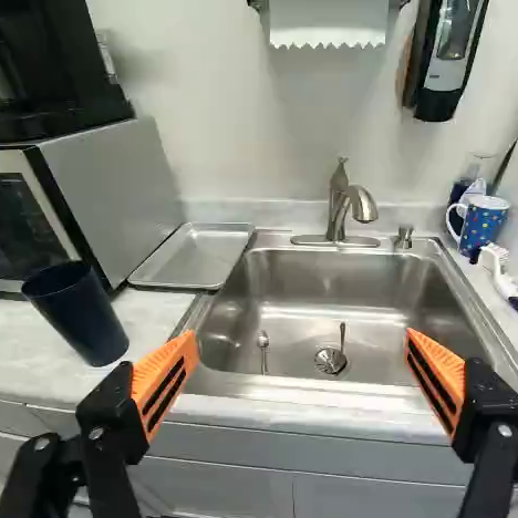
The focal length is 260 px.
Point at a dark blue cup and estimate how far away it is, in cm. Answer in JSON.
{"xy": [80, 314], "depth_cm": 38.6}
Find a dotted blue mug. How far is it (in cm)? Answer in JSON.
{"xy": [483, 224], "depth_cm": 65.6}
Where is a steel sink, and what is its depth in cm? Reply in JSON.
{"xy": [387, 310], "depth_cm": 80.8}
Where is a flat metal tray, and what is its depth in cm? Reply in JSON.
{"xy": [192, 258], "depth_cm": 72.6}
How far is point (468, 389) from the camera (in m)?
0.117
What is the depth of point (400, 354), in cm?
71.4
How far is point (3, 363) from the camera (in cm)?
45.7
